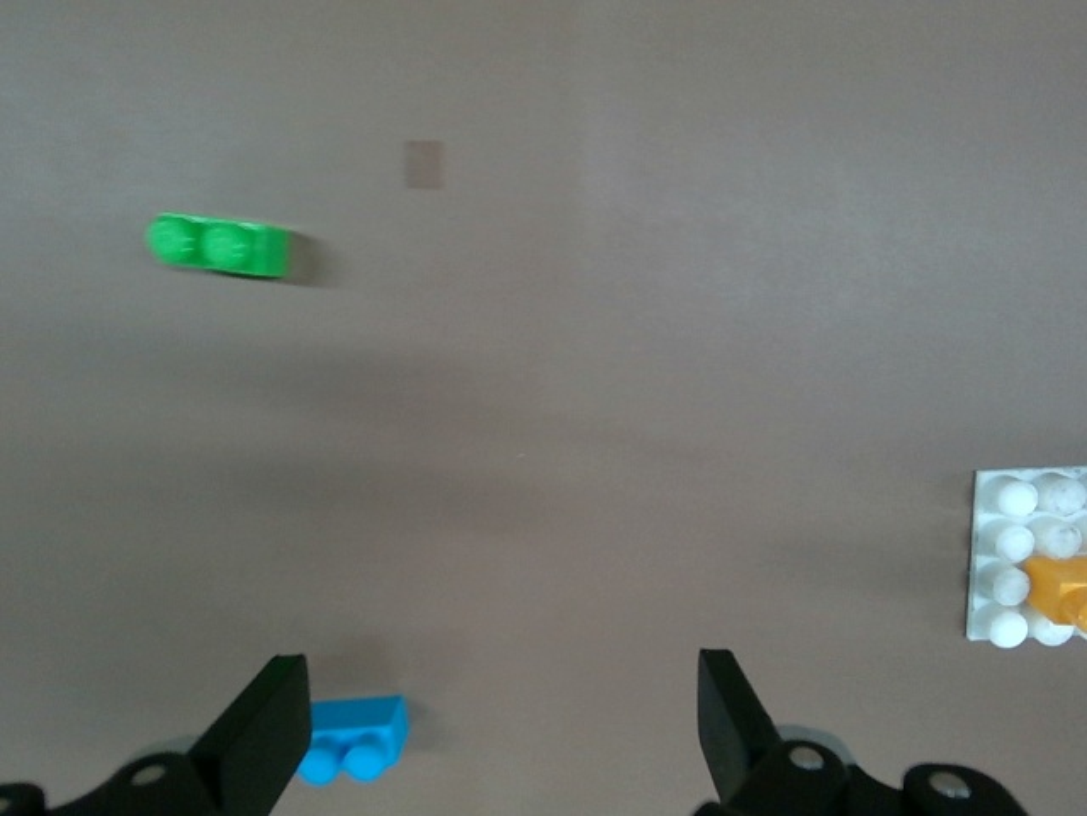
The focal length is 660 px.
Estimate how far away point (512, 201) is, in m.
0.426
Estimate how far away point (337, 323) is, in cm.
44.3
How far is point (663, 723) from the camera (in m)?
0.495
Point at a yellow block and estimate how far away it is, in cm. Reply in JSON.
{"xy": [1060, 590], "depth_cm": 42.6}
